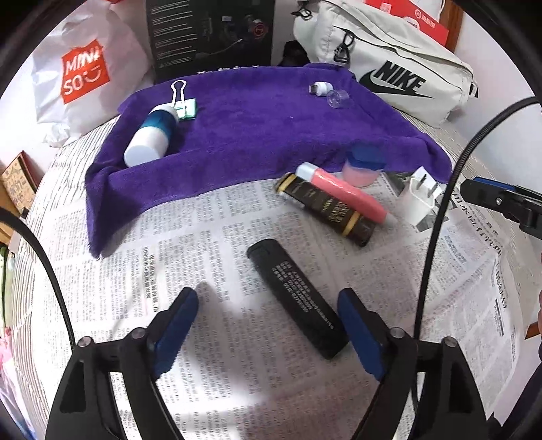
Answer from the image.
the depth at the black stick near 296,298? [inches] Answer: About 4.3 in.
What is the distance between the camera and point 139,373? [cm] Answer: That's 4.7 cm.
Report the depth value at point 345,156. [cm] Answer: Maybe 15.1 cm.
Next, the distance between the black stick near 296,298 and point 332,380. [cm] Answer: Somewhere around 5.4 cm.
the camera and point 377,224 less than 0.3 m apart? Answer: yes
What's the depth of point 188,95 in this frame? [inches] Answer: 9.0 in, roughly.
